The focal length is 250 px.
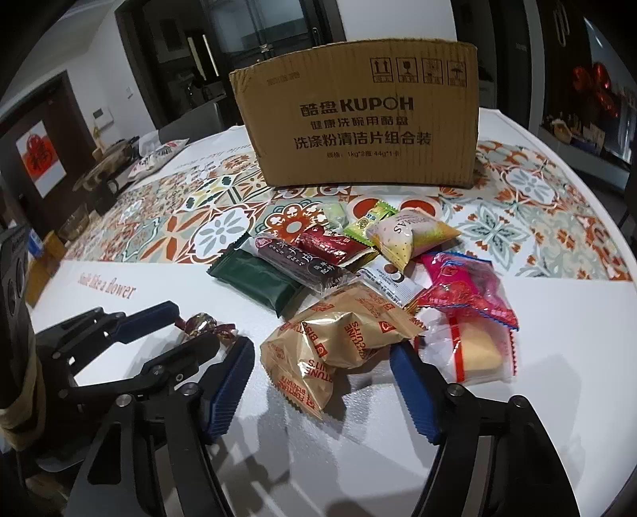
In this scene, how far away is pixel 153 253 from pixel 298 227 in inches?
7.93

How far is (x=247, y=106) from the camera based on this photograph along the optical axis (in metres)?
0.194

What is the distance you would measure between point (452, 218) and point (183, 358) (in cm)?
22.8

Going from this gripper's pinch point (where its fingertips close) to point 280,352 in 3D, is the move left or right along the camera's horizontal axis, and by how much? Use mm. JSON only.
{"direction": "left", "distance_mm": 21}

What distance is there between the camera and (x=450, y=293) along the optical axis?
0.114m

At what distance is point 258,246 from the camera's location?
6.92 inches

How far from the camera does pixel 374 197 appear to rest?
0.231m

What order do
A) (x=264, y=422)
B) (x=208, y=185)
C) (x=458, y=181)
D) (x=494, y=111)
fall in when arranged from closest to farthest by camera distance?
(x=264, y=422)
(x=458, y=181)
(x=208, y=185)
(x=494, y=111)

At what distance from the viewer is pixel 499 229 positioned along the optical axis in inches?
6.78

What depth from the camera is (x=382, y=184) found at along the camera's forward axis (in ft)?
0.797

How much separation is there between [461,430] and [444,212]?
191 mm

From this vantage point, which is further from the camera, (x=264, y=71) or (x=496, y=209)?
(x=496, y=209)

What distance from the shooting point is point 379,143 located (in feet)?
0.664

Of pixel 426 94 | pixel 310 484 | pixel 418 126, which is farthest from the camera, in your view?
pixel 418 126

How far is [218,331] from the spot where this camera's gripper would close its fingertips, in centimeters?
7.7

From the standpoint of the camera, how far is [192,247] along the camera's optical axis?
0.807 ft

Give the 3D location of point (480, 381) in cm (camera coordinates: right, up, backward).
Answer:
(8.9, -6.0, -10.7)

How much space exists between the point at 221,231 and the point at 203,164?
321mm

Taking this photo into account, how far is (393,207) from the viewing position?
0.215m

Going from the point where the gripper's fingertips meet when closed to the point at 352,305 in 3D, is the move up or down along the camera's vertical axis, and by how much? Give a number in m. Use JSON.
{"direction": "up", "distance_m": 0.021}

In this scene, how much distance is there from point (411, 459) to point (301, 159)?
0.877 ft

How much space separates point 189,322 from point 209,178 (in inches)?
12.21

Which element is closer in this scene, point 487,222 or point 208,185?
point 487,222

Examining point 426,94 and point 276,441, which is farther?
point 426,94

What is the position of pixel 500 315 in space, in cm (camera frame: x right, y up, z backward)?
(8.9, -2.1, -9.8)

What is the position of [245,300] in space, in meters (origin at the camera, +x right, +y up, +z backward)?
(-0.058, -0.020, -0.181)

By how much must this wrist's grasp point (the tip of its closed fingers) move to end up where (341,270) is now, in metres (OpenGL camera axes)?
(0.011, 0.039, -0.024)
